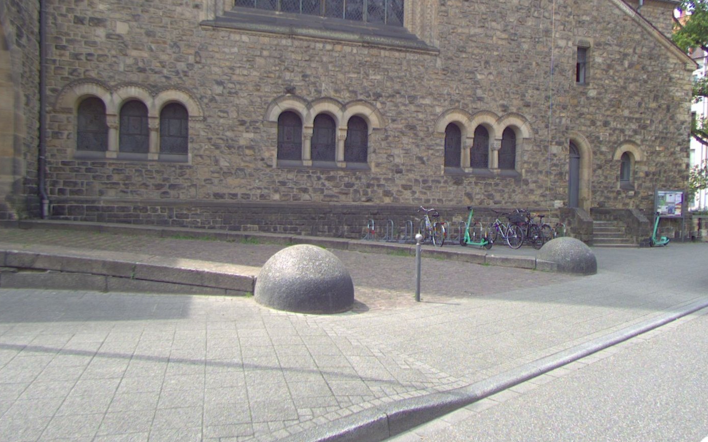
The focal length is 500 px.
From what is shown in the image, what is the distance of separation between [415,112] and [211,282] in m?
10.5

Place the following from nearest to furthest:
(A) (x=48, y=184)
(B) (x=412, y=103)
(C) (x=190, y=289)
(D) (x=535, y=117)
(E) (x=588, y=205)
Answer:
(C) (x=190, y=289) < (A) (x=48, y=184) < (B) (x=412, y=103) < (D) (x=535, y=117) < (E) (x=588, y=205)

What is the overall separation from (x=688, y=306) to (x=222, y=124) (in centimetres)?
1139

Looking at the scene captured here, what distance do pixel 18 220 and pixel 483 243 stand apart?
38.1 feet

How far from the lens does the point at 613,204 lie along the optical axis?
19.0 metres

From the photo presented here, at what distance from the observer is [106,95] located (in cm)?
1316

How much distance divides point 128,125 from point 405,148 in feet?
26.1

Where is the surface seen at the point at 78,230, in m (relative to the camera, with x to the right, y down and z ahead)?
(-6.33, 0.21, 11.55)

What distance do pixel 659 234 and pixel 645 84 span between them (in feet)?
19.4

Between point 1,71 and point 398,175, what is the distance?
10.3 meters

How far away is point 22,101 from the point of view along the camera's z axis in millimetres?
11562

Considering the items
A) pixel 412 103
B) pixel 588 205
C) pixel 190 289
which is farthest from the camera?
pixel 588 205

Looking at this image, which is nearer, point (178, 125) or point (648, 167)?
point (178, 125)

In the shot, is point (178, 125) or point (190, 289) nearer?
point (190, 289)

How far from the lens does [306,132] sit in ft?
48.4

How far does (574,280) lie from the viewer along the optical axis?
31.9ft

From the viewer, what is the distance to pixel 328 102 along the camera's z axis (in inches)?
582

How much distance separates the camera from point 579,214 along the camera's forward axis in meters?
16.3

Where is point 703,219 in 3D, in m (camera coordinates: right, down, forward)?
(13.85, -0.05, 20.01)

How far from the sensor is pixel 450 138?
16.3m

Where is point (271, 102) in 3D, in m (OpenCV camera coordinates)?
(-2.36, -3.26, 14.24)

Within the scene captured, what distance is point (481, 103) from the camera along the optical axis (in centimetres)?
1616

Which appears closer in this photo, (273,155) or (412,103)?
(273,155)
